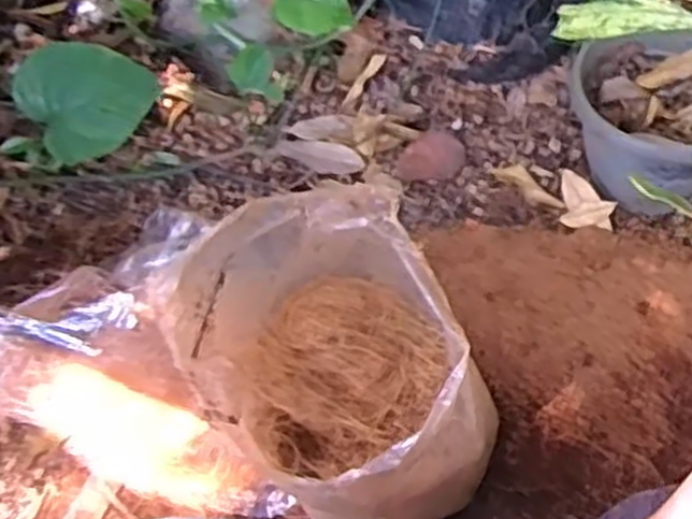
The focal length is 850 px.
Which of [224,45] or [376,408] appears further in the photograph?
[224,45]

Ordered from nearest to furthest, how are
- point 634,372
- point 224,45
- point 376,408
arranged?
point 376,408 < point 634,372 < point 224,45

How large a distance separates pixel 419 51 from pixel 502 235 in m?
0.315

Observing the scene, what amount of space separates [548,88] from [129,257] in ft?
2.086

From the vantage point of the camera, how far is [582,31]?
99.4 cm

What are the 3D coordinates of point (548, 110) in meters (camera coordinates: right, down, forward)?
(0.299, -0.218, 1.213)

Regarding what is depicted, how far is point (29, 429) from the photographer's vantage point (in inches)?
39.09

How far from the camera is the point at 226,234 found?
68.7 cm

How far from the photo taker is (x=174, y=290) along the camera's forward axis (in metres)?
0.664

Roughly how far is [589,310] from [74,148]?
0.615 m

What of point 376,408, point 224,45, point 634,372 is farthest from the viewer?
point 224,45

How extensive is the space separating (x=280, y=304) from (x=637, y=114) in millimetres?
537

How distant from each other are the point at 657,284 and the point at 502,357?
0.217 m

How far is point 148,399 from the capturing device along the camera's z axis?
0.904 metres

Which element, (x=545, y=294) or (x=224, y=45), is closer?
(x=545, y=294)

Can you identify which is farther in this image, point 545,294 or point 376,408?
point 545,294

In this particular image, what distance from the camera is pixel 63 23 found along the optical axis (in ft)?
4.458

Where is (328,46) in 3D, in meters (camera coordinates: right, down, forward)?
(-0.014, -0.297, 1.235)

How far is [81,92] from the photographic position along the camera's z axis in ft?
3.410

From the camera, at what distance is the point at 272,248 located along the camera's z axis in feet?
2.641

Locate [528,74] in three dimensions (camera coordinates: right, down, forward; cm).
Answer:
(27.0, -26.9, 122.2)

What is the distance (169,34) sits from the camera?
50.59 inches

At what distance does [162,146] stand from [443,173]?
0.372m
